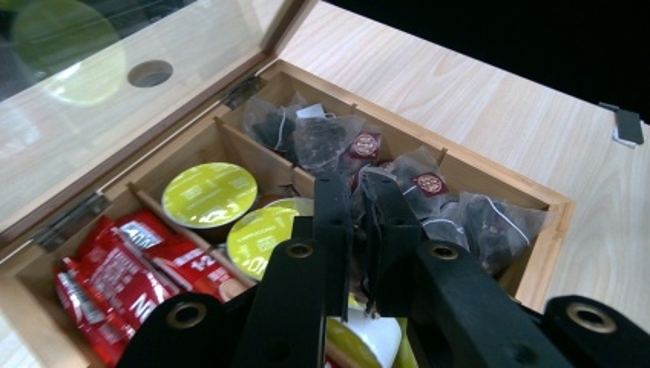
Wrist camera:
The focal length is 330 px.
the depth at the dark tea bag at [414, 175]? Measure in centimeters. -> Close to 22 cm.
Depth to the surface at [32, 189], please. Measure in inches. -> 7 in.
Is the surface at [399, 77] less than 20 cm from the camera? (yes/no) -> no
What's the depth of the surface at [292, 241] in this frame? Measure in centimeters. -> It's roughly 8 cm from the lens.
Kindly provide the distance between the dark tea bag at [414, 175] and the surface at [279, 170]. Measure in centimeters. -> It's about 9 cm.
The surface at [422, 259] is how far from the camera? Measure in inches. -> Depth: 3 in.
